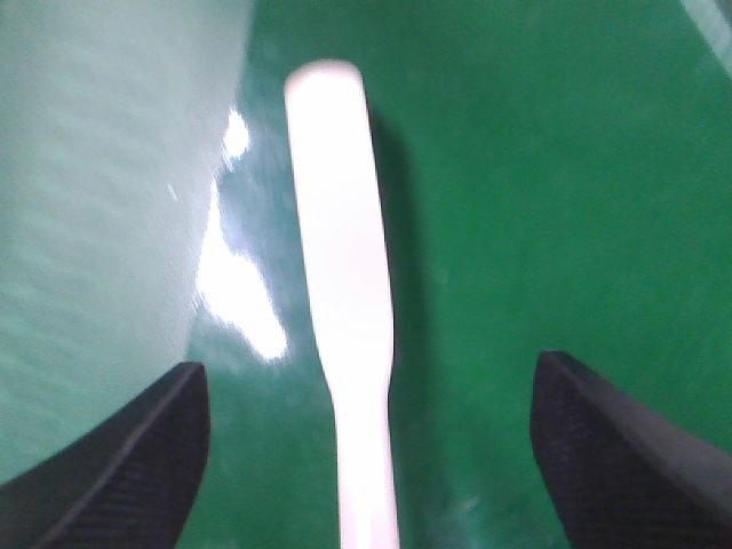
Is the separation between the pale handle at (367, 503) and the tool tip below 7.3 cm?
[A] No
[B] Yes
[A] No

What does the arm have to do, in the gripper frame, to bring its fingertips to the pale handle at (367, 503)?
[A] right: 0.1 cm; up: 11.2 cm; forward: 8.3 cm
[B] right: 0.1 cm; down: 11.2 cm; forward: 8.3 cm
[B] right: 0.1 cm; down: 11.2 cm; forward: 8.3 cm

